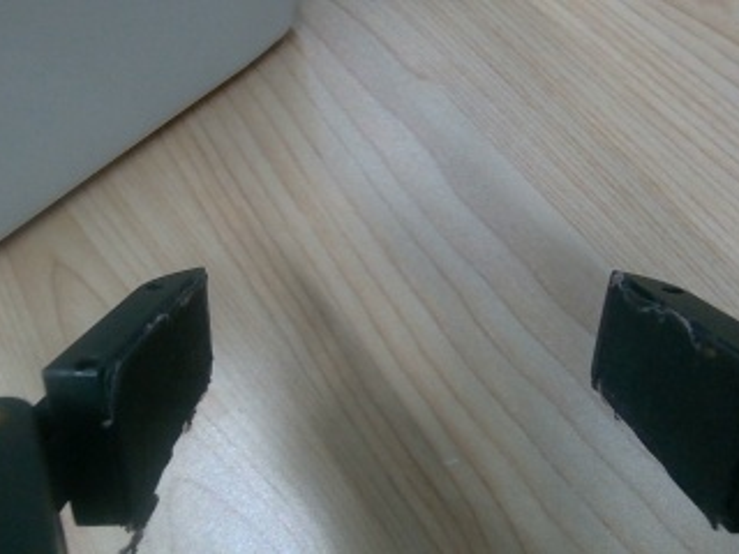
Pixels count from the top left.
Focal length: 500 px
From where this photo was taken, how far away is the spot at pixel [137, 118] (cm)?
14.7

What distance is the spot at pixel [571, 370] from the camera at (cm)?
13.6

Can you tell how far the spot at pixel [305, 261] is from the camera (cm)?
14.8

